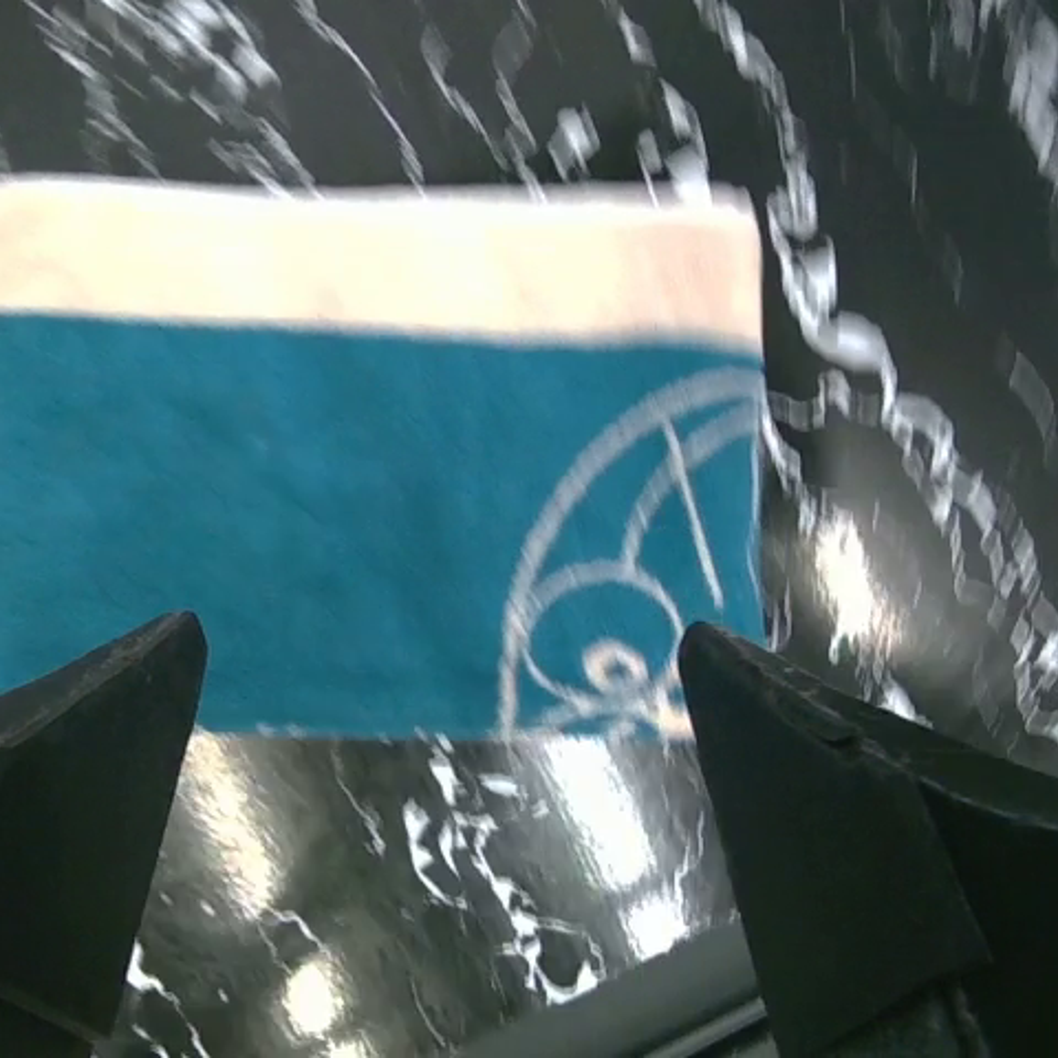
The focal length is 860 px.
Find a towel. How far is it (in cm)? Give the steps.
Position in the image: (428, 441)
Opposite edges: (255, 729), (262, 196)
Size in the image = sqrt((262 - 255)^2 + (729 - 196)^2) = 533 px
Real size: about 18.5 cm
Depth = focal length * real size / size in the image = 860 * 18.5 / 533 = 29.8 cm
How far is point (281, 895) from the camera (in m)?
0.299
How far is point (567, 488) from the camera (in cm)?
29.4
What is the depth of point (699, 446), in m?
0.298
